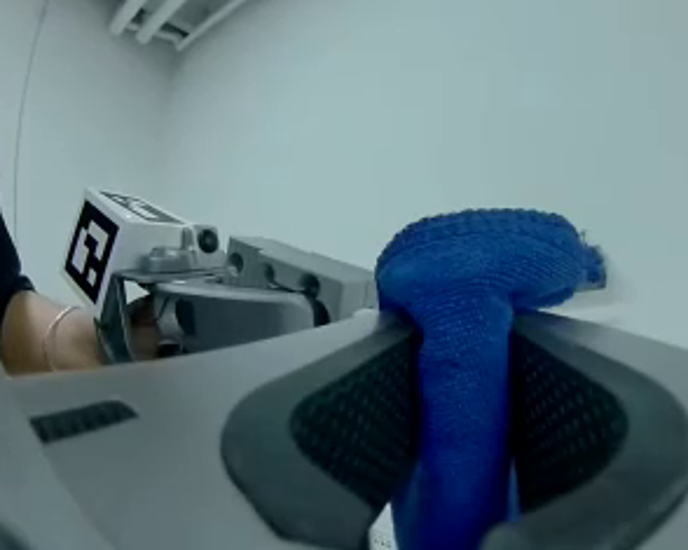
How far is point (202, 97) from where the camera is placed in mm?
1895

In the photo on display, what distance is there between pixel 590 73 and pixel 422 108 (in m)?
0.493

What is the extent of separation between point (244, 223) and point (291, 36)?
0.831 meters

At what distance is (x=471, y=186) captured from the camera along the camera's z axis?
83.8 cm

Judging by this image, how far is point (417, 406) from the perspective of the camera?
109 millimetres

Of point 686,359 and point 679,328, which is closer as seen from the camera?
point 686,359

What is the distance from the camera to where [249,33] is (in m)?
1.620

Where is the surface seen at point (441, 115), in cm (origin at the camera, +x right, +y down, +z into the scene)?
(25.3, -43.1, 88.5)

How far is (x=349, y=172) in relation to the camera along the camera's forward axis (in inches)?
44.41

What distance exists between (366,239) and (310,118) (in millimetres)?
535

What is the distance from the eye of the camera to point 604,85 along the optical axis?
57.0cm

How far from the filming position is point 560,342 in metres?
0.081

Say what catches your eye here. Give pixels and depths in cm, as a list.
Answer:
- cloth [473,260]: 9.1 cm

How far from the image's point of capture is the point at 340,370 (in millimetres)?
84

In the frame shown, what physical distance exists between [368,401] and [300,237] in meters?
1.220

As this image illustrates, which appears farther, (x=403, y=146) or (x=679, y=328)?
(x=403, y=146)

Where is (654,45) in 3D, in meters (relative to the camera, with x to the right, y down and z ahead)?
(0.687, -0.481, 0.467)

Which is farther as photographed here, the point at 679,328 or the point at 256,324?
the point at 679,328
